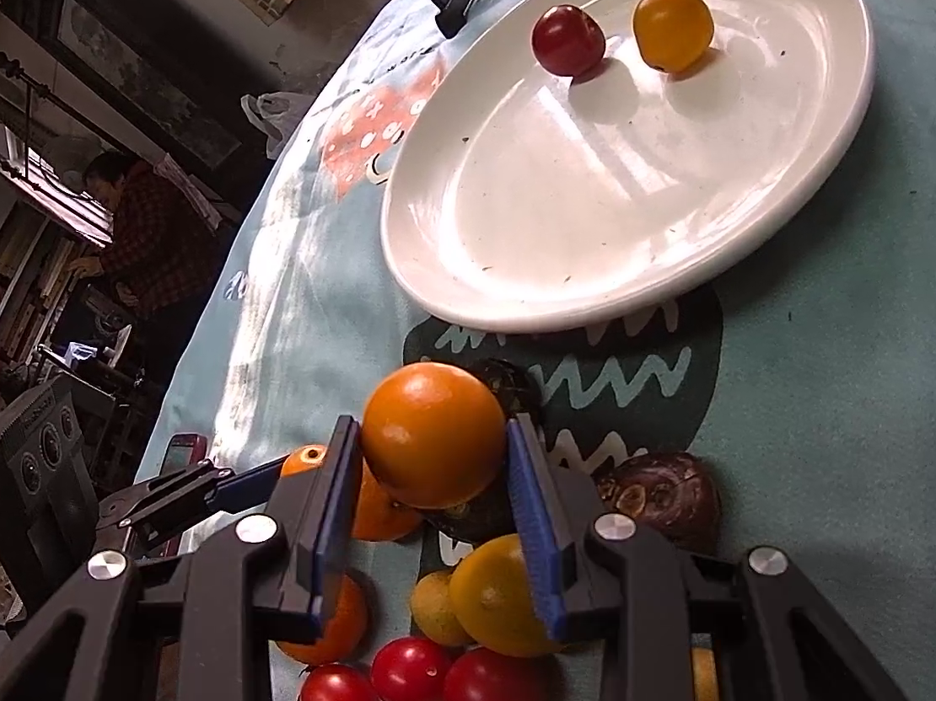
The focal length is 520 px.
> What would you say the width of the small orange fruit @ (433, 432) is?
A: 0.8 in B: 0.3 in C: 0.5 in D: 1.3 in
D: 1.3 in
> Compare the depth of the dark wrinkled fruit @ (671, 493) and the white plate; which is closer to the camera?
A: the dark wrinkled fruit B: the white plate
A: the dark wrinkled fruit
> Estimate, in the real 3D scene, the distance from the white plate @ (540, 200) to the red cherry tomato @ (493, 694).
A: 65.0 in B: 7.9 in C: 15.9 in D: 32.2 in
B: 7.9 in
